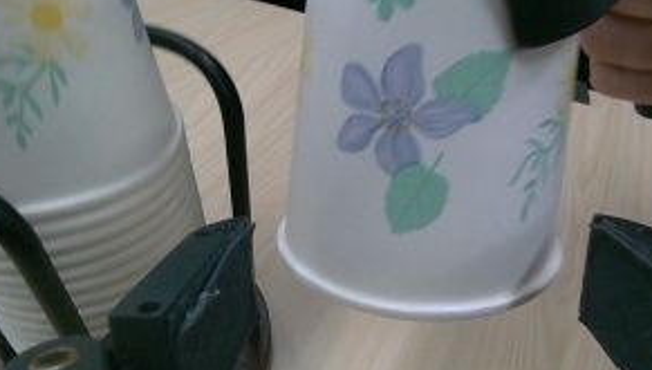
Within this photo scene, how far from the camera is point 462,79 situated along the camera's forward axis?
0.083 meters

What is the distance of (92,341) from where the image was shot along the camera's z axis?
0.220 feet

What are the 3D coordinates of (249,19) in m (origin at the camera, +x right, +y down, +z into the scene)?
(-0.080, -0.178, 0.547)

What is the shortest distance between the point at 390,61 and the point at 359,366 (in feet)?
0.544

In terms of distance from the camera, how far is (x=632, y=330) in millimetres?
78

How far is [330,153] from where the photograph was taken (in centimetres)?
9.5

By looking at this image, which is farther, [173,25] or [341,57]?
[173,25]

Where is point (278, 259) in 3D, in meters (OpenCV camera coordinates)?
(-0.025, 0.040, 0.266)

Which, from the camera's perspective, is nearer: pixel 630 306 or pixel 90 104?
pixel 630 306

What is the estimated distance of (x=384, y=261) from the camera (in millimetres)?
95

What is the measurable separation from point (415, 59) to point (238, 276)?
0.164 ft

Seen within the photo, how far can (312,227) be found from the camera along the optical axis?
0.103 m

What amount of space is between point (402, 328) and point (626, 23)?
15.8 cm

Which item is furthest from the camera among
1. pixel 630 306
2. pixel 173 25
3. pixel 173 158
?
pixel 173 25

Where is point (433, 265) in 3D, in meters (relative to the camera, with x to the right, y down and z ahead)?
(0.021, 0.016, 0.093)

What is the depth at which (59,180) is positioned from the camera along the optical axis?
0.122 metres

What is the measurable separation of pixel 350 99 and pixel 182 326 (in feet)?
0.157

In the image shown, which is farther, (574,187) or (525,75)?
(574,187)

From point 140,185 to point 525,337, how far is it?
0.631 feet

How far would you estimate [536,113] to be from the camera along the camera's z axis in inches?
3.44

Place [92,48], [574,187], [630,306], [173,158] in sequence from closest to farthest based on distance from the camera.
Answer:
1. [630,306]
2. [92,48]
3. [173,158]
4. [574,187]

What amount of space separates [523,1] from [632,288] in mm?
52

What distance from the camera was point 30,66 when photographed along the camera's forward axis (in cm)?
10.9
